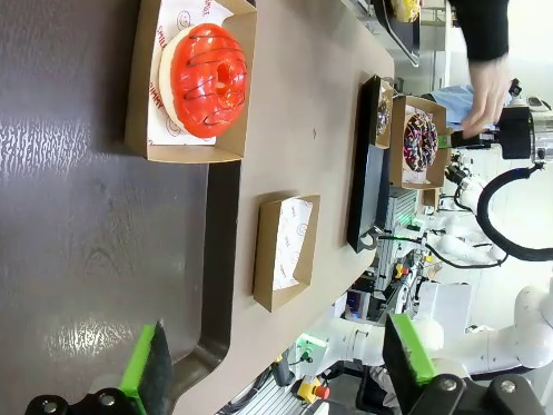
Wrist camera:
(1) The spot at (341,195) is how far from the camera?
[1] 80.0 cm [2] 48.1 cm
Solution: 1
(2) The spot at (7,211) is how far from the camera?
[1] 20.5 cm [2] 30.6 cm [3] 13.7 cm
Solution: 1
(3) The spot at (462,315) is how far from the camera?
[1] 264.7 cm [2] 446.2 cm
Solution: 1
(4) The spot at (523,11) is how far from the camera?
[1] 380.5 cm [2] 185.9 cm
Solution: 1
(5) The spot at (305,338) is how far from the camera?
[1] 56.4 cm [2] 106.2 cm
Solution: 2
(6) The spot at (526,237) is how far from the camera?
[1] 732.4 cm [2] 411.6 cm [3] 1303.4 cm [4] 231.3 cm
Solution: 2
